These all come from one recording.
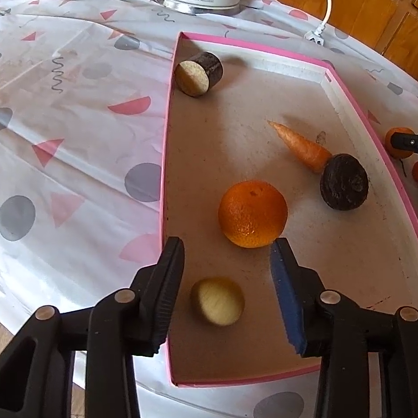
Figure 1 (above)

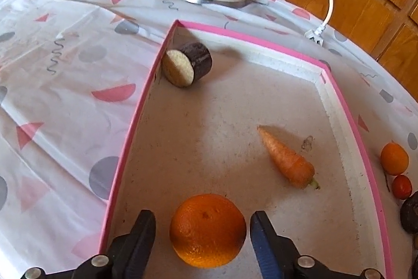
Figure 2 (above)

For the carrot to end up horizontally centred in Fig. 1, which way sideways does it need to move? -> left
